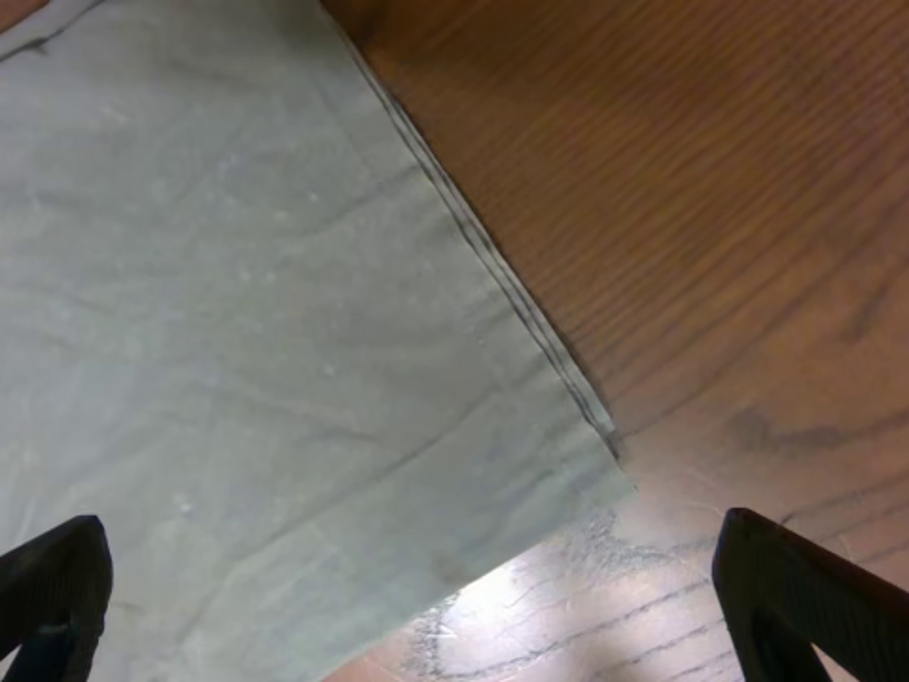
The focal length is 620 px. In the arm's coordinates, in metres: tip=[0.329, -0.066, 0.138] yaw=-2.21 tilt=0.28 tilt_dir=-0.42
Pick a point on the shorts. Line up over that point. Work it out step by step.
Shorts: at (186, 324)
Going straight down, the gripper lands at: (432, 368)
Offset right in the image ≈ -0.100 m
Offset up in the image ≈ 0.015 m
Image right, in the arm's axes = (cos(yaw), sin(yaw)) = (cos(-2.21), sin(-2.21)) = (-0.597, -0.803)
Image up, in the arm's axes = (-sin(yaw), cos(yaw)) = (0.803, -0.597)
Move = offset right * image right + offset up * image up = -0.100 * (-0.597, -0.803) + 0.015 * (0.803, -0.597) = (0.072, 0.071) m
Target = tip + move = (0.329, -0.066) + (0.072, 0.071) = (0.401, 0.005) m
Length of the move = sqrt(0.072^2 + 0.071^2) = 0.101 m
Lined up already (within 0.02 m)? 0.101 >= 0.02, so no
